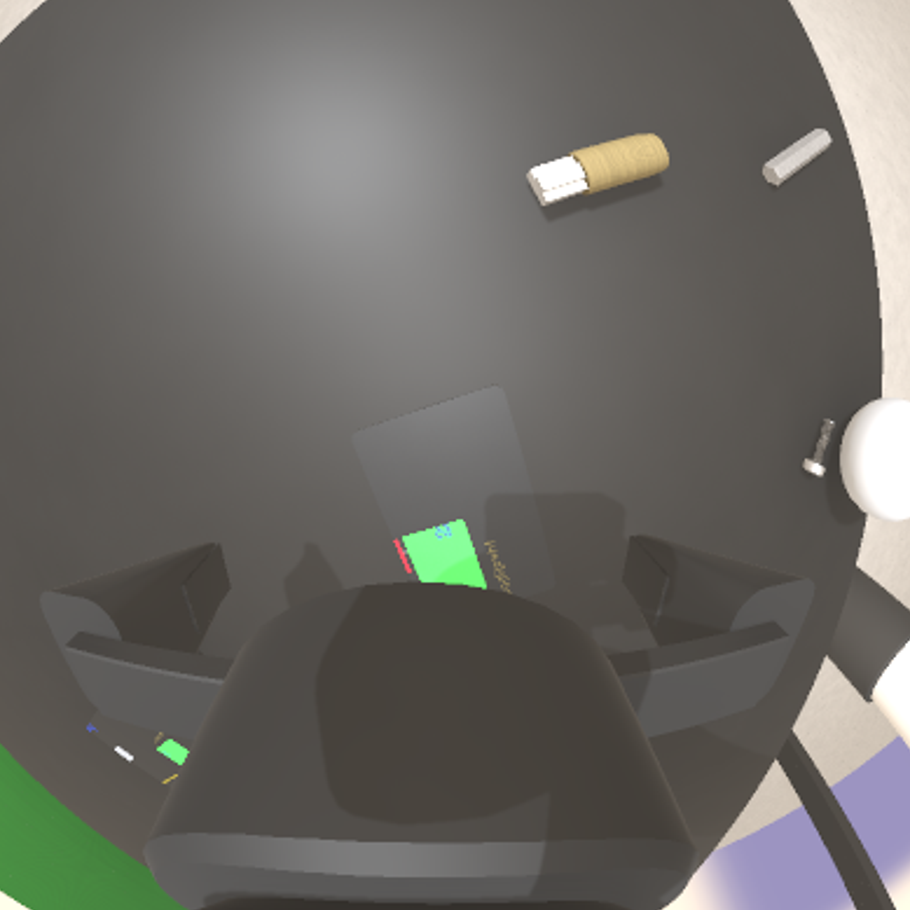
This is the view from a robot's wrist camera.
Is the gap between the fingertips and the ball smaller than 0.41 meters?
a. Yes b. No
a
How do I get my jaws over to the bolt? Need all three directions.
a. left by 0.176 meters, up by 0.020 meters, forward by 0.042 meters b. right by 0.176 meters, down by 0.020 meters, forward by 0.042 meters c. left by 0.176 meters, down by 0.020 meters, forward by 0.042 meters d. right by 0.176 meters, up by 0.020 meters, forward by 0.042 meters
d
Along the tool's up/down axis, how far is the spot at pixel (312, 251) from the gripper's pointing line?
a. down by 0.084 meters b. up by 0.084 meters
b
